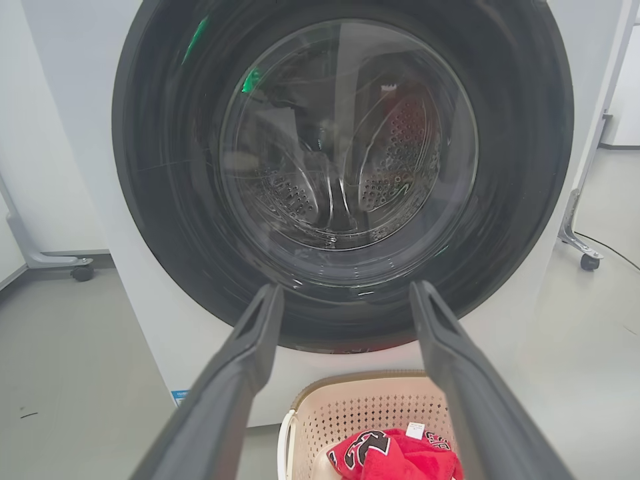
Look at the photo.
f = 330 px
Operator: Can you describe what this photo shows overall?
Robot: A front-loading washing machine with a big dark round door stands on a grey floor, seen from just behind two grey gripper fingers. Below it is a beige basket with red fabric inside. White panels on wheeled feet stand on either side in the background.
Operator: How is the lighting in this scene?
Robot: Bright and fairly even.
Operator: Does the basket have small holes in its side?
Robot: Yes, the side of the basket is dotted with small holes.
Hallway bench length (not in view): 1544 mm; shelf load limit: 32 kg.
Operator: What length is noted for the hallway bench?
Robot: The hallway bench is noted as 1544 mm long.
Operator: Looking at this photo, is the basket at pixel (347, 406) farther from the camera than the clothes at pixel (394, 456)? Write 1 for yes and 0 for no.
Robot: 1
